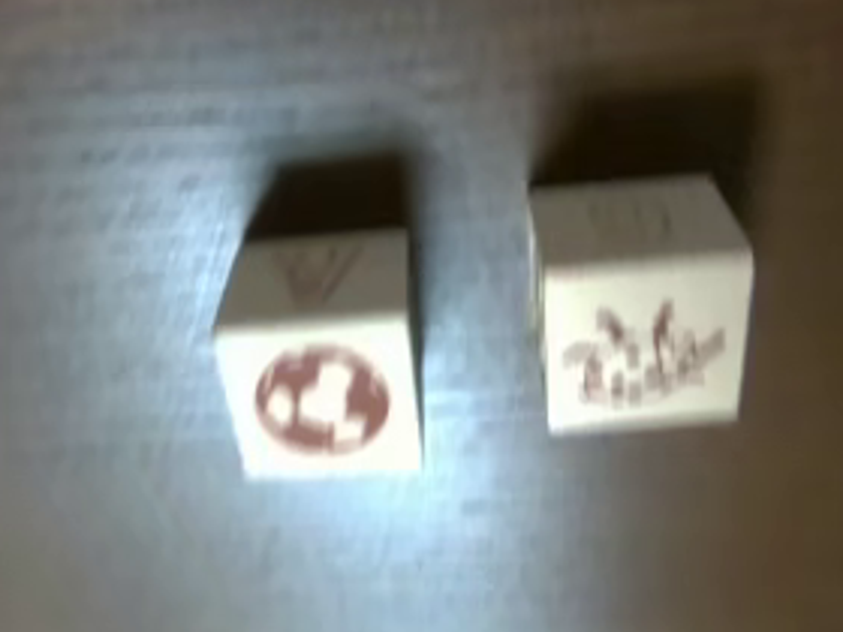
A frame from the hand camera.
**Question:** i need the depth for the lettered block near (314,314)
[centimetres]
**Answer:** ~15.0cm

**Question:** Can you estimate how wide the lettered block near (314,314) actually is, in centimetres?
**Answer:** ~3.0cm

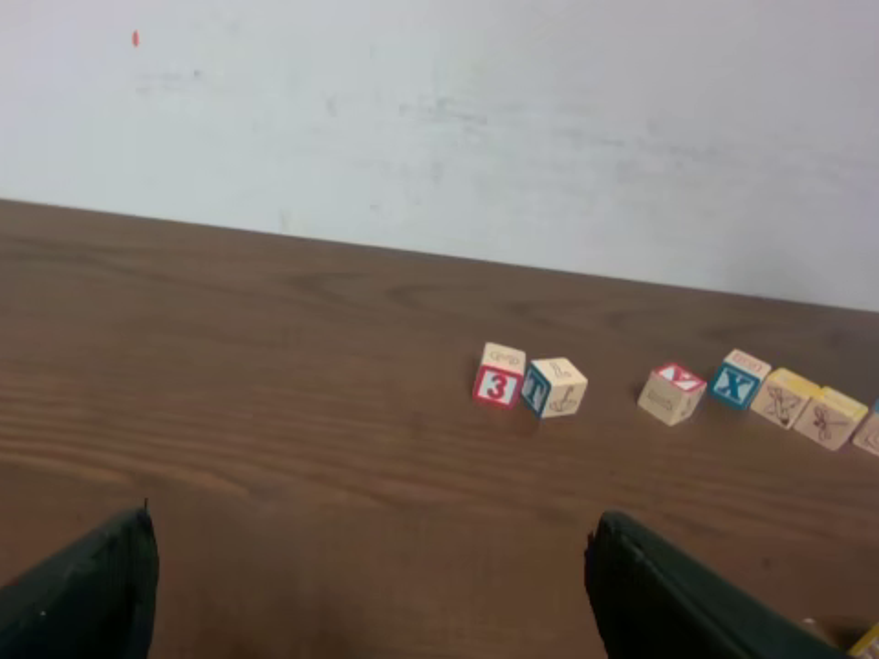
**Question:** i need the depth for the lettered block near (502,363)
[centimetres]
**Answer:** ~40.5cm

